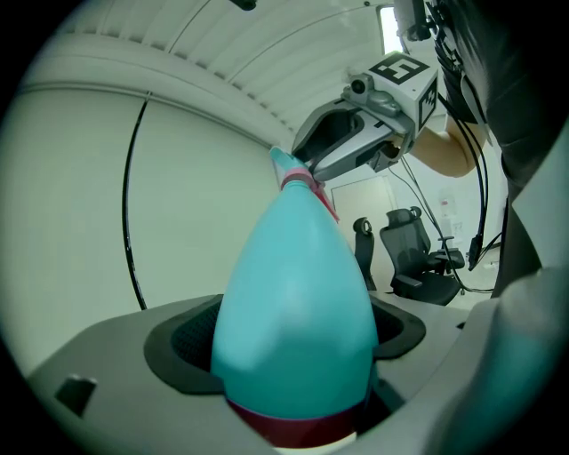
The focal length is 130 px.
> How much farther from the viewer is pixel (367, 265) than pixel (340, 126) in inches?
40.4
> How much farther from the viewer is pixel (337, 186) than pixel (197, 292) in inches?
68.6
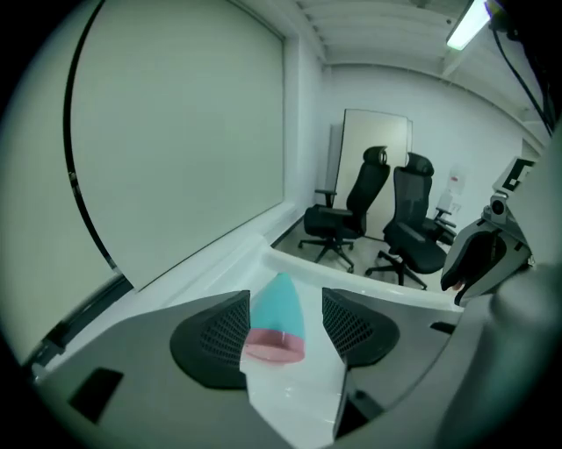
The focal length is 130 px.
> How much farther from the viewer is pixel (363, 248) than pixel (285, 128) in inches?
8.4
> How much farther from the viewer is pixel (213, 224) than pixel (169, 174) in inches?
14.6
